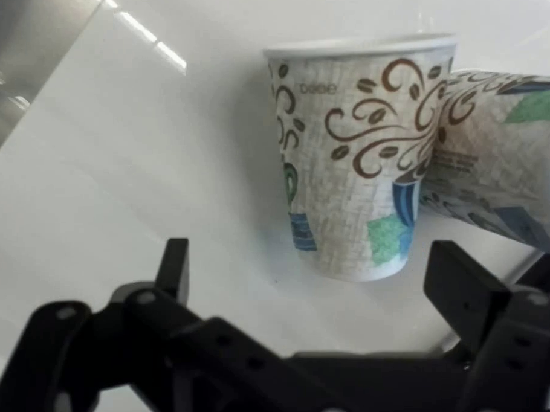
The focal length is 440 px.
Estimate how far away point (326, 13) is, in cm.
24.5
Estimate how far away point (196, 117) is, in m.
0.258
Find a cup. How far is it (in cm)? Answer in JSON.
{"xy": [516, 177], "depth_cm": 17.3}
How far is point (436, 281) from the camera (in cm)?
15.2
